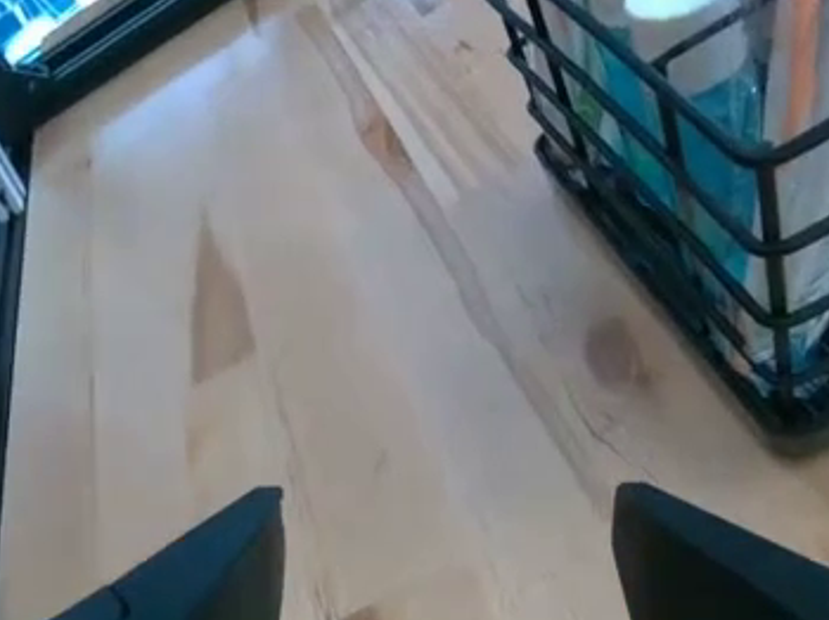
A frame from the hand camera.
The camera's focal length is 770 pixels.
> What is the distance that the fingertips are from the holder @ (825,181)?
0.095 m
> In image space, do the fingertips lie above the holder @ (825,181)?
no
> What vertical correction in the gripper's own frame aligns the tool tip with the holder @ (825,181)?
0.041 m up
